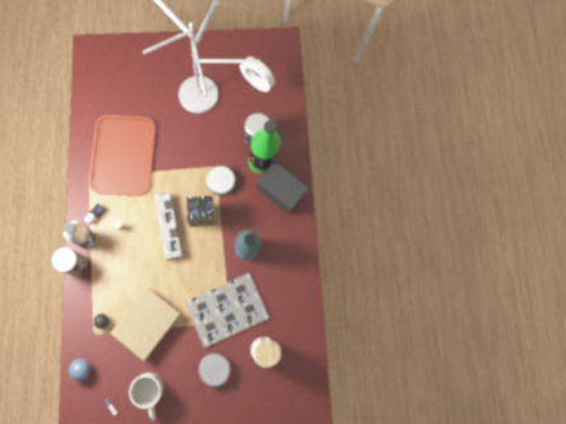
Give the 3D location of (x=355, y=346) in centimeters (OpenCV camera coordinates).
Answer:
(28.9, 54.5, 222.0)

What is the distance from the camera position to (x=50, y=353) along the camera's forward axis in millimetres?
2075

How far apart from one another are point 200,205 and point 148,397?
1.768ft

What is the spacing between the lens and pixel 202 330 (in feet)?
4.846

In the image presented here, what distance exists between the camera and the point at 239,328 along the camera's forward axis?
149.0 cm

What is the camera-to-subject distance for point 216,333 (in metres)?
1.480

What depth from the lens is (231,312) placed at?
1496 millimetres

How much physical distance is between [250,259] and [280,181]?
23.8 cm

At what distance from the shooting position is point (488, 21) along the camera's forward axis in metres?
2.607

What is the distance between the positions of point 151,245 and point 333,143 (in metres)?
1.139

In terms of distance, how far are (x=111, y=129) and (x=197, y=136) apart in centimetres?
26.8

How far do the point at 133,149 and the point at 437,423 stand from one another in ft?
5.217

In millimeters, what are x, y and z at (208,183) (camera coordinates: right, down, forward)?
(-218, -83, 1539)

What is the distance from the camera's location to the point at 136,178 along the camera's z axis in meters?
1.550

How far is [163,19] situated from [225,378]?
1738 millimetres

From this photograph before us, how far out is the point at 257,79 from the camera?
1.532 m

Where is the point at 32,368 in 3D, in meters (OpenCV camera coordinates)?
(-1.005, 0.628, 2.056)

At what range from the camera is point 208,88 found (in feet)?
5.329
